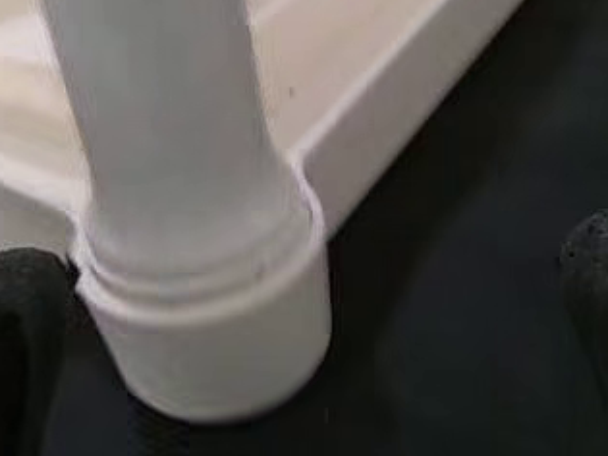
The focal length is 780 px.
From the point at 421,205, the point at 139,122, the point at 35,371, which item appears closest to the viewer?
the point at 35,371

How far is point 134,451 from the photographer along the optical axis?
0.148 metres

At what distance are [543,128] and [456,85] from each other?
0.031m

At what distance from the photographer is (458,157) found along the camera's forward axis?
0.678 feet

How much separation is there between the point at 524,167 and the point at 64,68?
0.405 feet

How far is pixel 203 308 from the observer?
0.135 meters

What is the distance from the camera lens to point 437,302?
170 mm

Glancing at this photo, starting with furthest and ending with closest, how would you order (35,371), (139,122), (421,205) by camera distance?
1. (421,205)
2. (139,122)
3. (35,371)

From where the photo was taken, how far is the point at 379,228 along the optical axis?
188 millimetres

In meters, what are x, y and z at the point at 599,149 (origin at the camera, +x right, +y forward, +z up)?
(0.075, 0.204, 0.020)

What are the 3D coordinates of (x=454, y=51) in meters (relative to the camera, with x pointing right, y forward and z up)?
(0.042, 0.221, 0.050)

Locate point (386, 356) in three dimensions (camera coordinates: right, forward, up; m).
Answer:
(0.016, 0.160, -0.025)

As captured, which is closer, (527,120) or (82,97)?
(82,97)

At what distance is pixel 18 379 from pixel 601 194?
0.152 meters

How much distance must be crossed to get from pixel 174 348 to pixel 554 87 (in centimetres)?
14.3

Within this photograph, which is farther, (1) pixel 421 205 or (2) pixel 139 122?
(1) pixel 421 205

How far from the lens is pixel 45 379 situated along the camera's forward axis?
3.35 inches

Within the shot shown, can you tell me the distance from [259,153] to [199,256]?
0.067 feet

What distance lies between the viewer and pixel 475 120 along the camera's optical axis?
21.8 centimetres

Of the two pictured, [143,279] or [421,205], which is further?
[421,205]

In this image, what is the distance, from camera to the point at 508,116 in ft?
0.717

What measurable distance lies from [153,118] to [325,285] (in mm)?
50

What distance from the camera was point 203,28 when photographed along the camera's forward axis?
115mm
